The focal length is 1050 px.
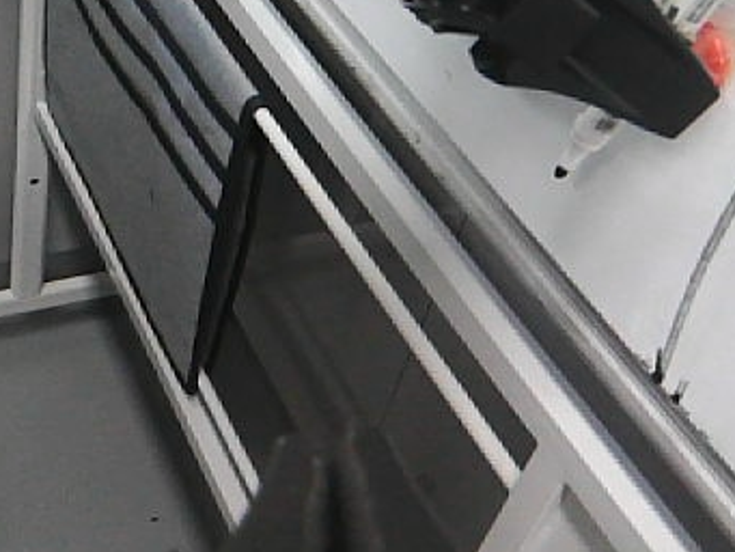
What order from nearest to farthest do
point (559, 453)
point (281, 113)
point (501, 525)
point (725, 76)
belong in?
point (725, 76) < point (559, 453) < point (501, 525) < point (281, 113)

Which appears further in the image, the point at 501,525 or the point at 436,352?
the point at 436,352

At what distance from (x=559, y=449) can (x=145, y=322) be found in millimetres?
521

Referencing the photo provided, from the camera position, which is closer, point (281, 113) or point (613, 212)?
point (613, 212)

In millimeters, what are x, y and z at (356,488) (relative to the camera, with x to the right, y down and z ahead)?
(-1, 19, 98)

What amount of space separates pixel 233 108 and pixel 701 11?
1.254 feet

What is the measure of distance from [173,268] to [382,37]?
0.358m

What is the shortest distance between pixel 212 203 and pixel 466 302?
28.6 cm

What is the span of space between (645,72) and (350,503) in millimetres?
255

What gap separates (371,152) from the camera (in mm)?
544

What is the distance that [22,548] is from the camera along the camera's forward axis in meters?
1.175

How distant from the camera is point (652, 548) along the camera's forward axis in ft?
1.346

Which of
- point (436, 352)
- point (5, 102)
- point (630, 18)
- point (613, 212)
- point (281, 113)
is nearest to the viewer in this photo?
point (630, 18)

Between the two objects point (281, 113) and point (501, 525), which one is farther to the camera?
point (281, 113)

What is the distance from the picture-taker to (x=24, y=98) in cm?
109.6

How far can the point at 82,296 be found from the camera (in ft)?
4.506

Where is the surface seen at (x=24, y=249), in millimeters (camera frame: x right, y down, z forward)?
(-414, -33, 1269)

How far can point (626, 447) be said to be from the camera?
0.423 m

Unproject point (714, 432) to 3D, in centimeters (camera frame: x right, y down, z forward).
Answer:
(12.1, 5.4, 37.6)

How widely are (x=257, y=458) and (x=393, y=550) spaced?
0.725 m

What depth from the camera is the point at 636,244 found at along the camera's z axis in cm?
38.8

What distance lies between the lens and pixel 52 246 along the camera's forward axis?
1.312 metres

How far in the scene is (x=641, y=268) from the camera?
38.9 cm
